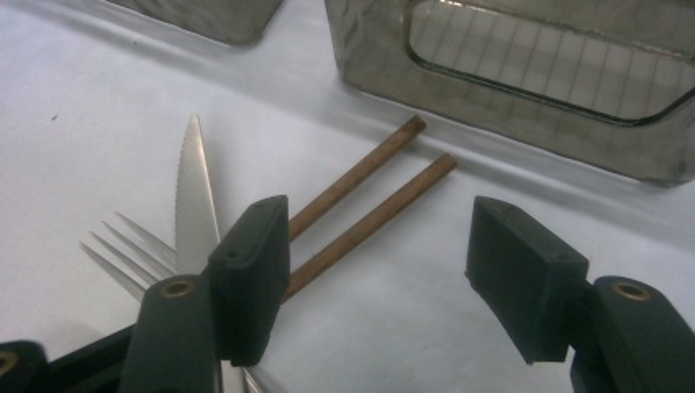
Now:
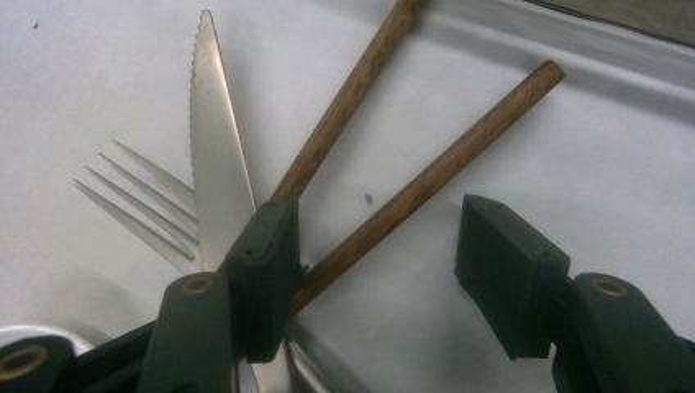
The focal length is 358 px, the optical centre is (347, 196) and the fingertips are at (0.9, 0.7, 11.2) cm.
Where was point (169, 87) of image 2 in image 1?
[161, 168]
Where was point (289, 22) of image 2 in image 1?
[259, 121]
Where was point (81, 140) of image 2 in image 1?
[82, 209]
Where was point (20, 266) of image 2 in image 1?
[11, 318]
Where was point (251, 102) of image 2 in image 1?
[226, 181]
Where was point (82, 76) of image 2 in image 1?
[88, 157]
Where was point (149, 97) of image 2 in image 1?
[144, 176]
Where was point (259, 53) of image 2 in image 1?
[234, 143]
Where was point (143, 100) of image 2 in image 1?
[138, 178]
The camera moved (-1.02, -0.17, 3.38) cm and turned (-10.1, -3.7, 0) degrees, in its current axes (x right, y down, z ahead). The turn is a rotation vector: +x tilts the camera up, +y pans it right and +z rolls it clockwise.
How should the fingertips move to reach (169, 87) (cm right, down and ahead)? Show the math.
Match in image 1: (161, 168)
Lens distortion: small
Without the rotation = (161, 168) rotated by (10.1, 3.7, 0) degrees = (185, 105)
Disparity in y = 105 - 87 = 18 px
Pixels from centre = 105 - 196 = -91 px
Depth = (focal length * move down - pixels from centre * move ahead) / disparity = (358 * (-0.17) - (-91) * 3.38) / 18 = (-60.86 - (-307.58)) / 18 = 246.72 / 18 = 13.7 cm
Right of the camera = (x - centre x) * depth / focal length = (169 - 347) * 13.7 / 358 = -6.8 cm
Down from the camera = (y - centre y) * depth / focal length = (87 - 196) * 13.7 / 358 = -4.2 cm
Offset = (right, down, depth) - fingertips = (-6.8, -4.2, 13.7) - (0.9, 0.7, 11.2) = (-7.7, -4.9, 2.5) cm
Would closing now pinch that exact spot? no
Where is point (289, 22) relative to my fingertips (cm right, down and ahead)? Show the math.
Match in image 1: (259, 121)
Lens distortion: small
Without the rotation = (259, 121) rotated by (10.1, 3.7, 0) degrees = (279, 53)
Disparity in y = 53 - 22 = 31 px
Pixels from centre = 53 - 196 = -143 px
Depth = (focal length * move down - pixels from centre * move ahead) / disparity = (358 * (-0.17) - (-143) * 3.38) / 31 = (-60.86 - (-483.34)) / 31 = 422.48 / 31 = 13.6 cm
Right of the camera = (x - centre x) * depth / focal length = (289 - 347) * 13.6 / 358 = -2.2 cm
Down from the camera = (y - centre y) * depth / focal length = (22 - 196) * 13.6 / 358 = -6.6 cm
Offset = (right, down, depth) - fingertips = (-2.2, -6.6, 13.6) - (0.9, 0.7, 11.2) = (-3.1, -7.3, 2.4) cm
Would closing now pinch that exact spot? no
